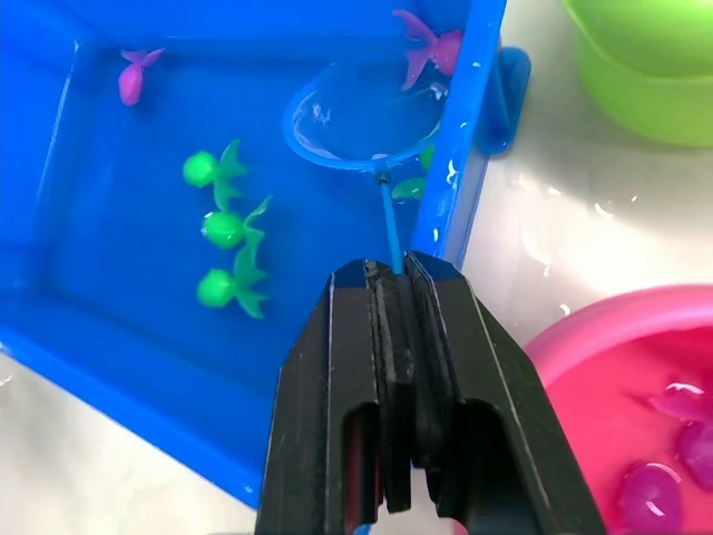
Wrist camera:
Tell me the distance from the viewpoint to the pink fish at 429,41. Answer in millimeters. About 181 millimetres from the camera.
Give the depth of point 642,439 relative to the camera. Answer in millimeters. Approximately 153 millimetres.
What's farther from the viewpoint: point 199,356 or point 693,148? Point 199,356 sits farther back.
